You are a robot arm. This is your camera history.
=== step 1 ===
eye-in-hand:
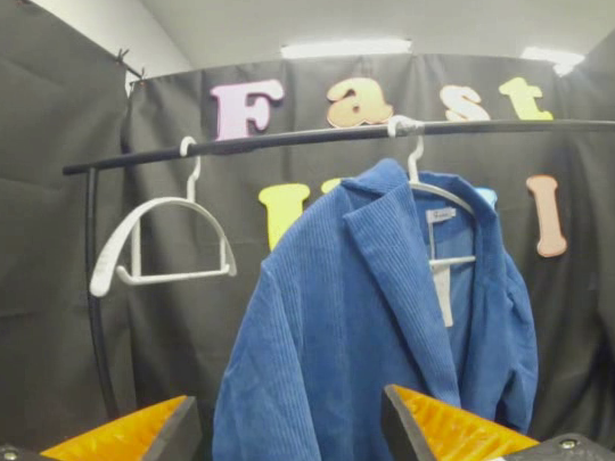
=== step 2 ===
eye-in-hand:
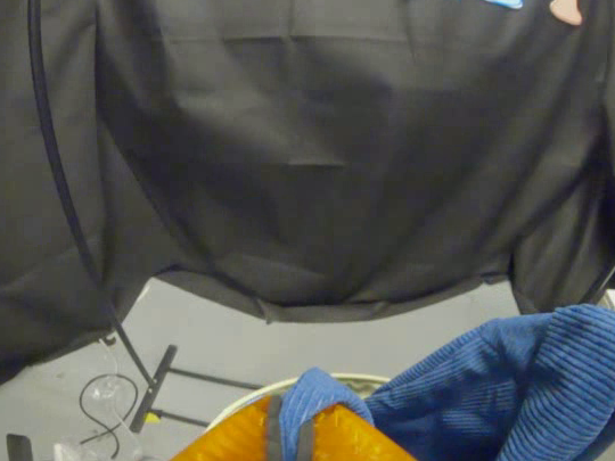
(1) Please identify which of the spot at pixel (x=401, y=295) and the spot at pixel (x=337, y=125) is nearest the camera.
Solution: The spot at pixel (x=337, y=125)
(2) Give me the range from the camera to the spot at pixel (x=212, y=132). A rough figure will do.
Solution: 0.84 m
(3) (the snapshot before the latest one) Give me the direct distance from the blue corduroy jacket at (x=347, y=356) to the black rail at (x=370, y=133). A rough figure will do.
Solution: 0.29 m
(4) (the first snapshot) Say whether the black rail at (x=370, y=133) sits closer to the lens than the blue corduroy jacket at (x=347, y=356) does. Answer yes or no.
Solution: No
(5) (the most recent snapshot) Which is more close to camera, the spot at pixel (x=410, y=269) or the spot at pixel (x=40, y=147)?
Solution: The spot at pixel (x=40, y=147)
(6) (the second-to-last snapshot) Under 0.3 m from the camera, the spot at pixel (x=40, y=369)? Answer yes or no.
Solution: No
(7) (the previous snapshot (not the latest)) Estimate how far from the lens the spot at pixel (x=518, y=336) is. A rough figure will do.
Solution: 0.47 m
